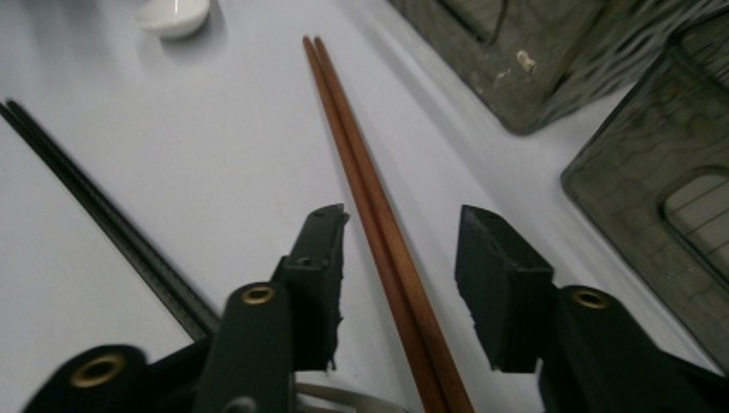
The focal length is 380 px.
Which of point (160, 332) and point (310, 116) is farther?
point (310, 116)

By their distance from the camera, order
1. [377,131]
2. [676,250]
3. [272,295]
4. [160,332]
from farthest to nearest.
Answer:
[377,131], [160,332], [676,250], [272,295]

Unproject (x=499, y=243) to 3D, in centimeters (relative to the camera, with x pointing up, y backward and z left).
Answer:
(-0.8, -7.8, -2.8)

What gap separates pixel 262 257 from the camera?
16.6 cm

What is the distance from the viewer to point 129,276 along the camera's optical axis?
0.538 feet

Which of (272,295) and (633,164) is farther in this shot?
(633,164)

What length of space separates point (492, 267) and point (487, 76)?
0.448 ft

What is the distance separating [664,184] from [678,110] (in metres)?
0.026

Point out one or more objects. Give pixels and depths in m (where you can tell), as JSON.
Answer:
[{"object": "brown chopsticks", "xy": [361, 181], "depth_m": 0.179}, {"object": "mesh bins", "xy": [551, 61]}, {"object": "black chopsticks", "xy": [104, 219], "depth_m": 0.175}, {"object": "white ceramic spoon", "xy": [172, 16]}]

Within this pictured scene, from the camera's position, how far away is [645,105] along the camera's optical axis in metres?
0.119

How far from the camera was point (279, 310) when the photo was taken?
0.209 ft

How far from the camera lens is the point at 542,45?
147 millimetres

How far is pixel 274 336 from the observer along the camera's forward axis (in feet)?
0.189

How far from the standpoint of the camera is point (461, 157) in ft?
0.605

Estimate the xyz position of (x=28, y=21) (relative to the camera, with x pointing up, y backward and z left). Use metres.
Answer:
(0.124, -0.250, 0.225)

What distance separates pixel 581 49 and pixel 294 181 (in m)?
0.133

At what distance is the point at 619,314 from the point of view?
0.202ft

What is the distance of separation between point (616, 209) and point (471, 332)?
0.075 m
